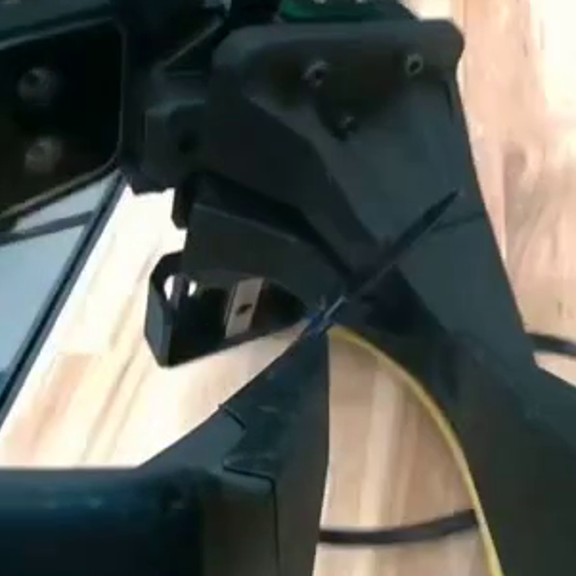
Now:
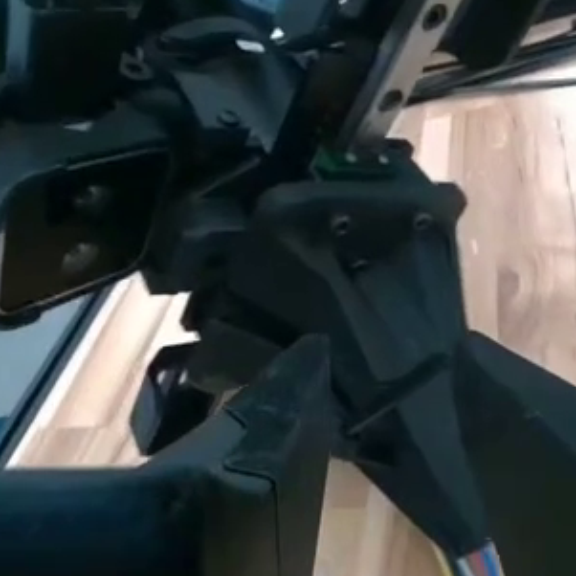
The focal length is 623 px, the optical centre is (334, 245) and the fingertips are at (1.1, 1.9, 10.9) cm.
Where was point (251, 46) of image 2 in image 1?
out of view
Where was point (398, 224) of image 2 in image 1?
[386, 68]
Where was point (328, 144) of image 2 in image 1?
out of view
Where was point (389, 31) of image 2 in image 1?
out of view
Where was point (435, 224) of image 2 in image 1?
[430, 69]
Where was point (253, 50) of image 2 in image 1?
out of view
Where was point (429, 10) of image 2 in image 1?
out of view
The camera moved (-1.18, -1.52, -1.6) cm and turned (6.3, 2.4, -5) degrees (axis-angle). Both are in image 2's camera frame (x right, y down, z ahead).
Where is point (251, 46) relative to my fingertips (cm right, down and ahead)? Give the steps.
Same point in image 1: out of view, so can't triangulate
Estimated depth: about 17.5 cm
Right of the camera = (x - centre x) * depth / focal length = (251 - 334) * 17.5 / 623 = -2.3 cm
Down from the camera = (y - centre y) * depth / focal length = (46 - 245) * 17.5 / 623 = -5.6 cm
From the fingertips = (right, down, depth) - fingertips = (-2.3, -5.6, 17.5) - (1.1, 1.9, 10.9) = (-3.4, -7.5, 6.6) cm
Is that point where the fingertips would close? no
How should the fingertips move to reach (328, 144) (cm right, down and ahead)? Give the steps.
Same point in image 1: out of view, so can't triangulate
Estimated depth: about 14.9 cm
Right of the camera = (x - centre x) * depth / focal length = (328 - 334) * 14.9 / 623 = -0.1 cm
Down from the camera = (y - centre y) * depth / focal length = (144 - 245) * 14.9 / 623 = -2.4 cm
From the fingertips = (right, down, depth) - fingertips = (-0.1, -2.4, 14.9) - (1.1, 1.9, 10.9) = (-1.2, -4.3, 4.0) cm
Is that point where the fingertips would close? no
